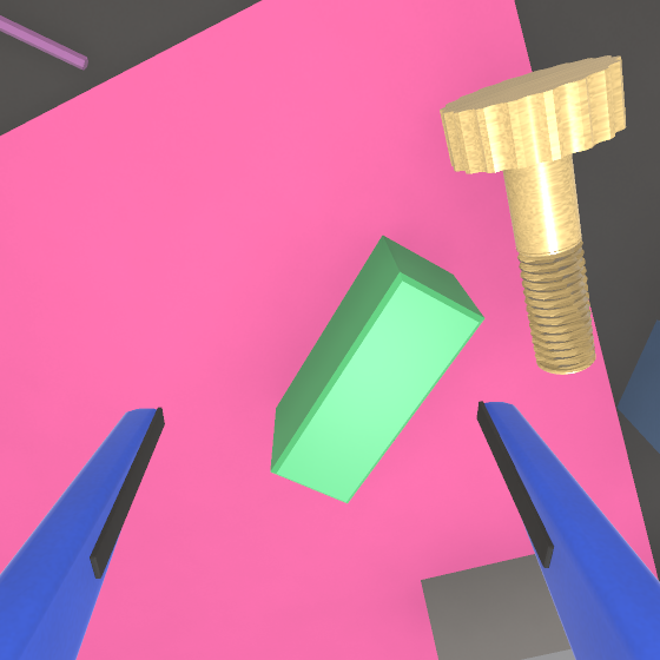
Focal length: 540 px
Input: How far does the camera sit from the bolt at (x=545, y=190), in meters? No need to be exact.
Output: approx. 0.12 meters
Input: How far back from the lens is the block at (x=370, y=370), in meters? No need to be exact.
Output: approx. 0.13 meters
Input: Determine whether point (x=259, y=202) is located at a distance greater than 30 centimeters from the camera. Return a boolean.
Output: false
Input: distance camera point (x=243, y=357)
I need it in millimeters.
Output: approx. 170 millimeters
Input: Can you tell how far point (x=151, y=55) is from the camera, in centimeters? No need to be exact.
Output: approx. 14 centimeters
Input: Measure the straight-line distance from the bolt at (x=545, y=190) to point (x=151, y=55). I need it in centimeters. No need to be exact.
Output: approx. 10 centimeters
